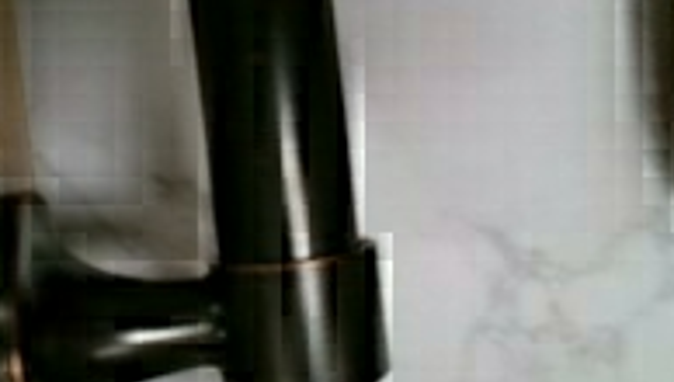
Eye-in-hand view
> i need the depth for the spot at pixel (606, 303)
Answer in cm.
25.3 cm
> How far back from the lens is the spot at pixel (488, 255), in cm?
25.0 cm
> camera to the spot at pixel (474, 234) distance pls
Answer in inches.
9.8 in
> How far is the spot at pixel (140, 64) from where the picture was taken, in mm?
238 mm
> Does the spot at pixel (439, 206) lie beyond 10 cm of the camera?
yes
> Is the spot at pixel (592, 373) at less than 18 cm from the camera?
no
